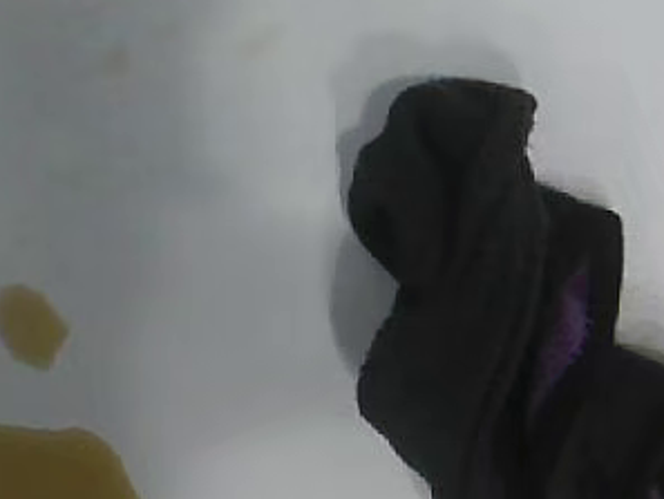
The spot at <25, 146> appears at a camera distance of twenty-nine centimetres.
The z-distance from the camera to the spot at <468, 19> is twenty-six centimetres.
The spot at <416, 86> appears at a camera distance of twenty-five centimetres.
From the lens, the spot at <374, 231> is about twenty-five centimetres away.
